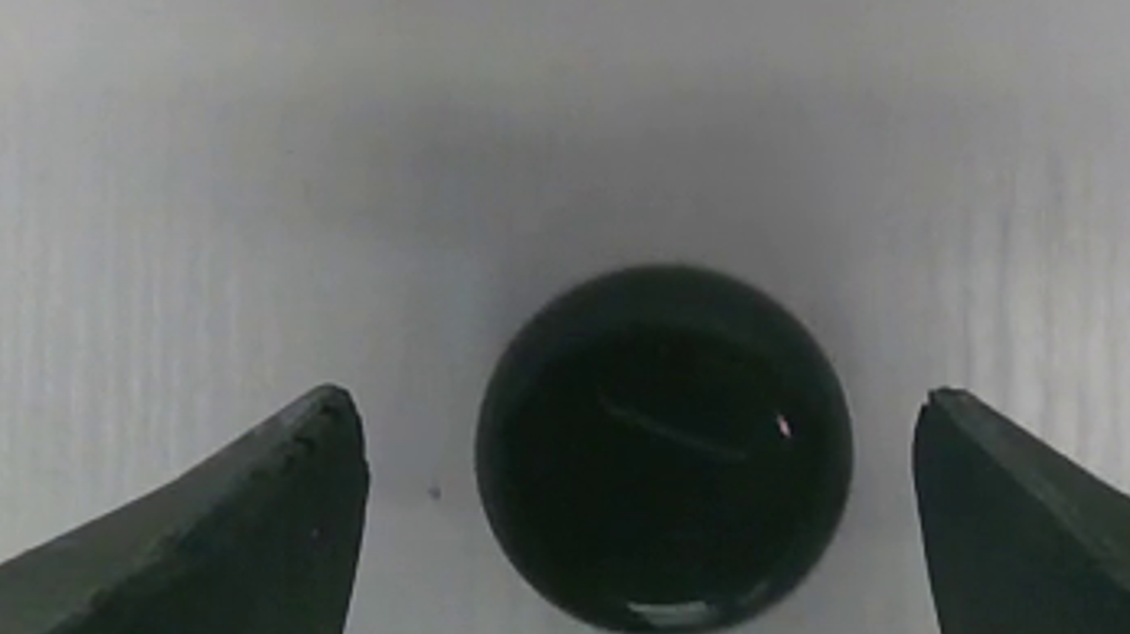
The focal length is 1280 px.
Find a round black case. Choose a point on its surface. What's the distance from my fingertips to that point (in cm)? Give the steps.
Where the fingertips would meet: pixel (642, 418), depth ≈ 14.9 cm
Round black case: pixel (664, 449), depth ≈ 16.0 cm
Forward = object depth - fingertip depth = 16.0 - 14.9 = 1.1 cm
Right of the fingertips ≈ 0.3 cm
Down from the fingertips ≈ 0.5 cm
Distance = sqrt(forward^2 + right^2 + down^2) = sqrt(1.1^2 + 0.3^2 + 0.5^2) = 1.2 cm
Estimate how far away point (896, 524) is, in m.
0.178
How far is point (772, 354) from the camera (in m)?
0.159
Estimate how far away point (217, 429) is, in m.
0.182
